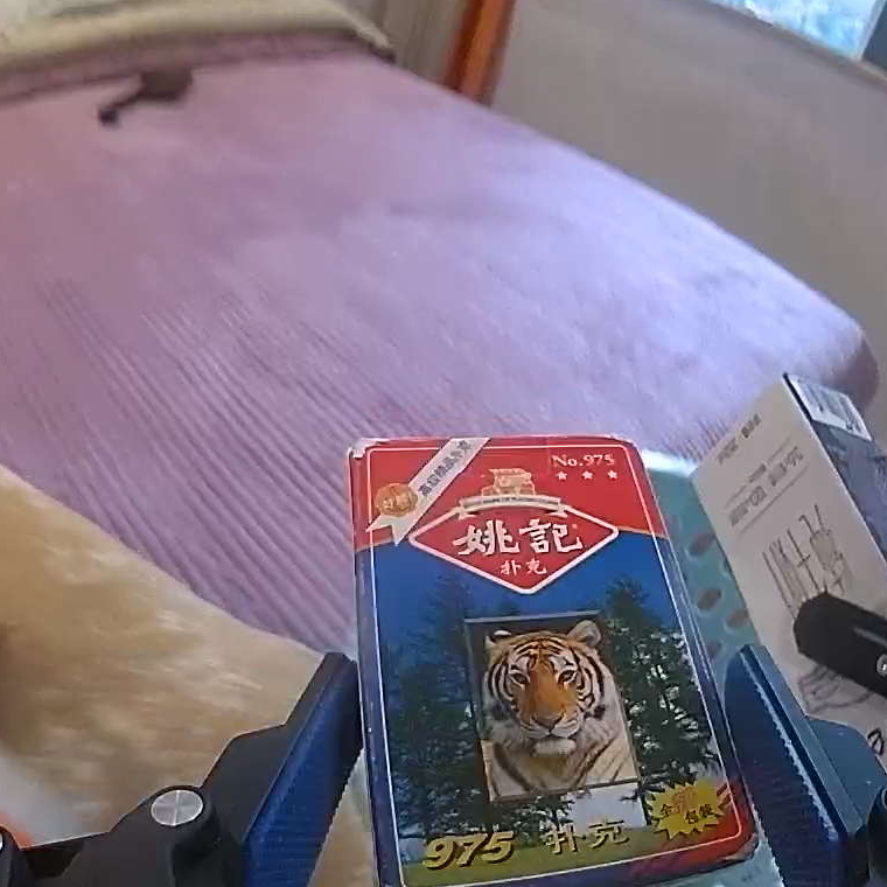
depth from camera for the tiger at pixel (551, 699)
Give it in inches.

4.2

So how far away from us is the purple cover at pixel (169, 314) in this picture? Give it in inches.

23.0

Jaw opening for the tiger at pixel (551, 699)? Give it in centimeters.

2.1

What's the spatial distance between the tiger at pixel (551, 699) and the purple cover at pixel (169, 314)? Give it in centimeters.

62.2

